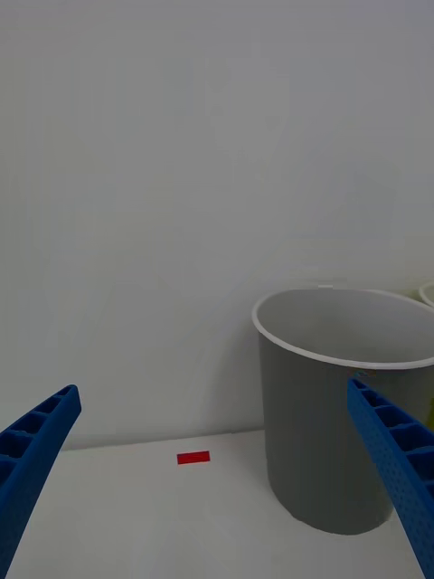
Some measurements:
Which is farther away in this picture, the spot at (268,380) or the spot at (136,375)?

Probably the spot at (136,375).

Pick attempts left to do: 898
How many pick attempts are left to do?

There are 898 pick attempts left to do.

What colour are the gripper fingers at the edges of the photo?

The gripper fingers are blue.

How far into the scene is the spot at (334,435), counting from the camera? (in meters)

Depth: 0.340 m.

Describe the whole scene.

A gripper's two fingers frame a white surface in front of a plain pale wall. A large round grey container stands on the right, and a small red strip lies near the base of the wall. Part of another object is just visible at the right edge.

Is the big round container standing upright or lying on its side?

Standing upright

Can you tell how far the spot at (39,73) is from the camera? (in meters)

Depth: 0.382 m.

